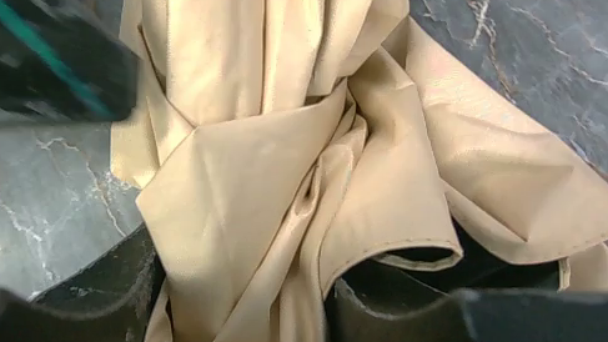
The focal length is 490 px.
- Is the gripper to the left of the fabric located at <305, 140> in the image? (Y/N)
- Y.
